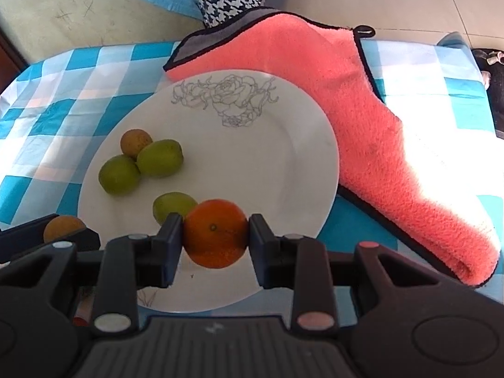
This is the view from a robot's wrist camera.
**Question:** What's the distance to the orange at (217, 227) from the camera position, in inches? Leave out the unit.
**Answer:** 5.1

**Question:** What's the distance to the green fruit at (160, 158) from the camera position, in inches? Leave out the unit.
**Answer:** 10.0

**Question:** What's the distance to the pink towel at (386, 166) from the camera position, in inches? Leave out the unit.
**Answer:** 7.6

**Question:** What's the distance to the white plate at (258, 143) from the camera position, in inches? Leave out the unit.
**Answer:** 10.1

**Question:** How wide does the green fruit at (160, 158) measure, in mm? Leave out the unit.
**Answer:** 36

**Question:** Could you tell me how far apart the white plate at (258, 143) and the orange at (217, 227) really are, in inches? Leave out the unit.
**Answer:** 5.3

